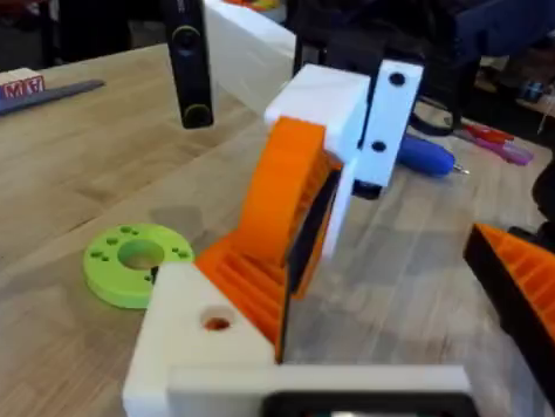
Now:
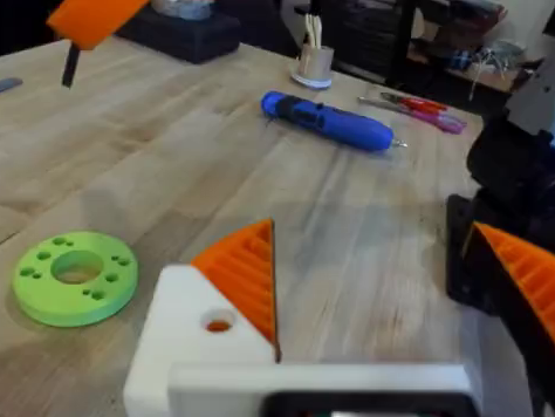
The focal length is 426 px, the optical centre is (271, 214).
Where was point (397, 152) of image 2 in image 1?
[458, 178]
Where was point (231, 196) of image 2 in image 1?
hidden
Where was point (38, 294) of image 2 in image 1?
[104, 275]
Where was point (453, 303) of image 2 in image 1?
[507, 337]
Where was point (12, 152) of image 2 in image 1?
[91, 146]
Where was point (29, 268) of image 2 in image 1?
[99, 251]
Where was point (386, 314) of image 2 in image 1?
[435, 338]
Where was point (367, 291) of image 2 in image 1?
[416, 312]
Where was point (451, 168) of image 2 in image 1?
[514, 198]
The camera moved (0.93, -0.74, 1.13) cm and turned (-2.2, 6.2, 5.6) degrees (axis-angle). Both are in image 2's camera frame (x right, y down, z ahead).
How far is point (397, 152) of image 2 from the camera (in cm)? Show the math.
Match in image 1: (458, 178)
Lens distortion: small
Without the rotation = (458, 178) rotated by (2.2, -6.2, -5.6) degrees = (401, 148)
Shift in x = 401 - 397 = 4 px, too small to triangulate
Estimated depth ≈ 66.1 cm
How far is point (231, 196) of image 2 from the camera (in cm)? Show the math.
Match in image 1: hidden, so can't triangulate
Estimated depth ≈ 48.2 cm
